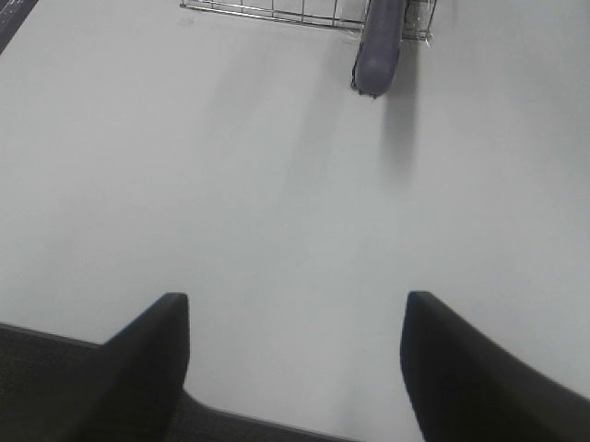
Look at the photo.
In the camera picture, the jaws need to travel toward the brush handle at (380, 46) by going up.
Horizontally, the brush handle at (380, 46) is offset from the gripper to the right.
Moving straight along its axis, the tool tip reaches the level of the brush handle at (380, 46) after 236 mm.
